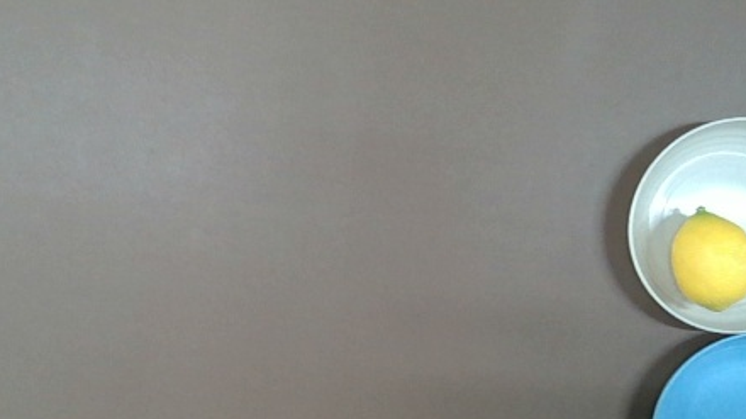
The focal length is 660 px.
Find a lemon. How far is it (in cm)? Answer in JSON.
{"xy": [714, 262], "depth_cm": 56.4}
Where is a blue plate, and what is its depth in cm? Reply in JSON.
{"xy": [745, 418], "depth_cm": 63.2}
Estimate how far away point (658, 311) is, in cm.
63.2
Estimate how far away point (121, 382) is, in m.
0.660
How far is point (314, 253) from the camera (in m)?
0.641
